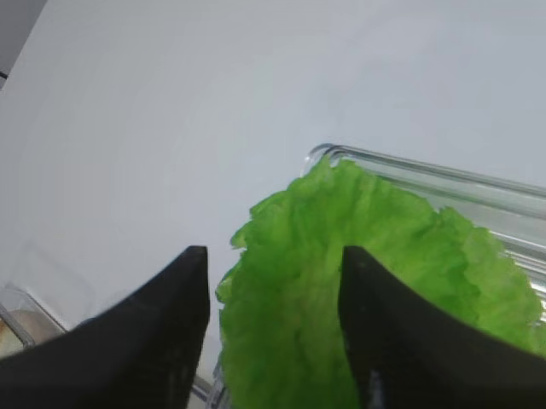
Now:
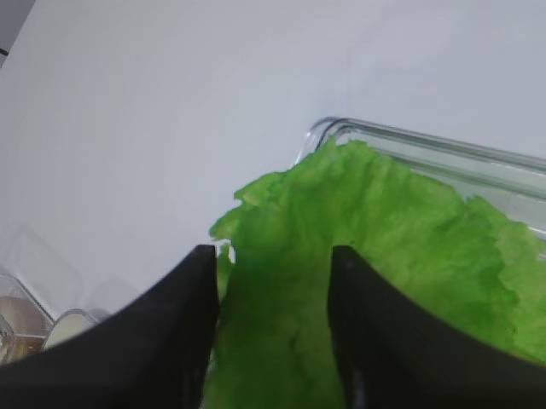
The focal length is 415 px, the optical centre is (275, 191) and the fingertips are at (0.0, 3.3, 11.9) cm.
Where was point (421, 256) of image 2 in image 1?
[401, 258]
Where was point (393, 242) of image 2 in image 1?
[378, 246]
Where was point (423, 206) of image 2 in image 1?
[403, 216]
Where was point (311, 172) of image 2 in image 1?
[309, 184]
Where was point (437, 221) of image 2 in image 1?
[414, 228]
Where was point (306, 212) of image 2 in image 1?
[306, 219]
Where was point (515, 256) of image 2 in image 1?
[479, 256]
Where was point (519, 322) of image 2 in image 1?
[481, 310]
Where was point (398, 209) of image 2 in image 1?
[382, 218]
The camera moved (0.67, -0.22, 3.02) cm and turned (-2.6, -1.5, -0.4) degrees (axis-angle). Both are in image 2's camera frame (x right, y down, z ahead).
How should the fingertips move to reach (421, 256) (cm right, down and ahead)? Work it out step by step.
In image 1: (401, 258)
Lens distortion: small
Corrected for the turn = (401, 258) rotated by (2.6, 1.5, 0.4) degrees = (412, 240)
Shift in y = 240 − 256 = -16 px
Pixels from centre = 240 − 191 = 49 px
Depth = (focal length × move down − pixels from centre × move ahead) ÷ shift = (415 × (-0.22) − 49 × 3.02) ÷ (-16) = (-91.3 − 147.98) ÷ (-16) = -239.28 ÷ (-16) = 15.0 cm
Right of the camera = (x − centre x) × depth ÷ focal length = (421 − 275) × 15.0 ÷ 415 = 5.3 cm
Down from the camera = (y − centre y) × depth ÷ focal length = (256 − 191) × 15.0 ÷ 415 = 2.3 cm
Offset = (right, down, depth) − fingertips = (5.3, 2.3, 15.0) − (0.0, 3.3, 11.9) = (5.3, -1.0, 3.1) cm
Between the fingers? no
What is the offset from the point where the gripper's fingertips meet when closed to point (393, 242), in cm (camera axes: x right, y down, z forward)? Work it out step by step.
In image 1: (378, 246)
Lens distortion: small
Corrected for the turn = (378, 246) rotated by (2.6, 1.5, 0.4) degrees = (389, 228)
Shift in y = 228 − 242 = -14 px
Pixels from centre = 228 − 191 = 37 px
Depth = (focal length × move down − pixels from centre × move ahead) ÷ shift = (415 × (-0.22) − 37 × 3.02) ÷ (-14) = (-91.3 − 111.74) ÷ (-14) = -203.04 ÷ (-14) = 14.5 cm
Right of the camera = (x − centre x) × depth ÷ focal length = (393 − 275) × 14.5 ÷ 415 = 4.1 cm
Down from the camera = (y − centre y) × depth ÷ focal length = (242 − 191) × 14.5 ÷ 415 = 1.8 cm
Offset = (right, down, depth) − fingertips = (4.1, 1.8, 14.5) − (0.0, 3.3, 11.9) = (4.1, -1.5, 2.6) cm
Between the fingers? no
